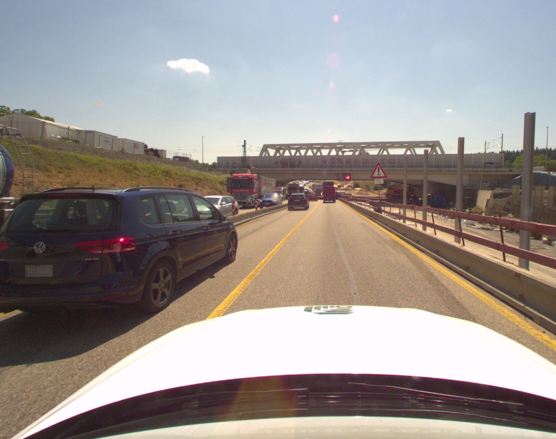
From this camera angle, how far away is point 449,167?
68446 millimetres

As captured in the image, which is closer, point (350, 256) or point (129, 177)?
point (350, 256)

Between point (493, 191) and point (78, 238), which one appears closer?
point (78, 238)

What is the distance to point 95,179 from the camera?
90.5 ft

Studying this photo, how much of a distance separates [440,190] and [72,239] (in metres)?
83.3

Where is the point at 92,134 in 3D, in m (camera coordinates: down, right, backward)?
(-12.03, -25.69, -46.13)

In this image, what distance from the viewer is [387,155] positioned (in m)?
73.9

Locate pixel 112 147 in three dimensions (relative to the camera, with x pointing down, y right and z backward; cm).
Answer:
(-1138, -2552, -5134)

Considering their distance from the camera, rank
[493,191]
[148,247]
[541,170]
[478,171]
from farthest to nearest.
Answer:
[478,171] > [541,170] > [493,191] > [148,247]

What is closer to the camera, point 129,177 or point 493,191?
point 129,177

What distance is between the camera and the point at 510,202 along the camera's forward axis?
4591 cm

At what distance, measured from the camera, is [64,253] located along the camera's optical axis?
3.14m

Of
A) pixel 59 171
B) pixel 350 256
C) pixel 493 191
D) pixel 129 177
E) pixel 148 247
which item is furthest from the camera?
pixel 493 191

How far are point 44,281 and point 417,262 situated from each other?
6.00 metres

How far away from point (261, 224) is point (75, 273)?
12533 millimetres

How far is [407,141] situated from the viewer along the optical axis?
72348mm

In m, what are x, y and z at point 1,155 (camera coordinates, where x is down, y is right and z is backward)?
(-1.93, -7.94, -10.04)

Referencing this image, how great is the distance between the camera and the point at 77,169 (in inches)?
1073

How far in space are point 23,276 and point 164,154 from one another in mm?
77908

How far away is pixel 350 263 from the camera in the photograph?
6547 millimetres

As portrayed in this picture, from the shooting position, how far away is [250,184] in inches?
1333

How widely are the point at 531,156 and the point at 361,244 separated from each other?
6.50 m

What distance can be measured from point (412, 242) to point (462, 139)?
8.48 meters
